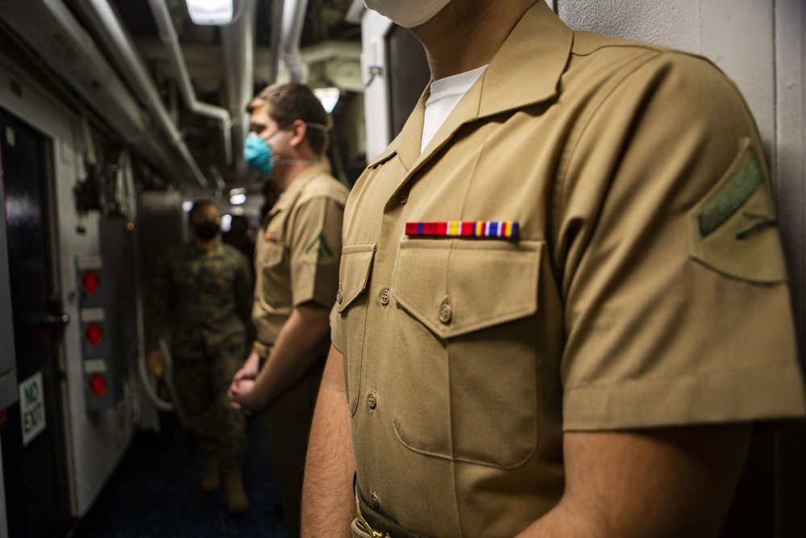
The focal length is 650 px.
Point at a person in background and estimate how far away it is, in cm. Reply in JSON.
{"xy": [205, 343], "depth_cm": 318.5}
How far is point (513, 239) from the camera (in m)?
0.98
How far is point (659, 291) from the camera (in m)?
0.90
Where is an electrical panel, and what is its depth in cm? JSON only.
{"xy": [98, 333], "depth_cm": 288.2}
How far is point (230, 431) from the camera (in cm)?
309.0
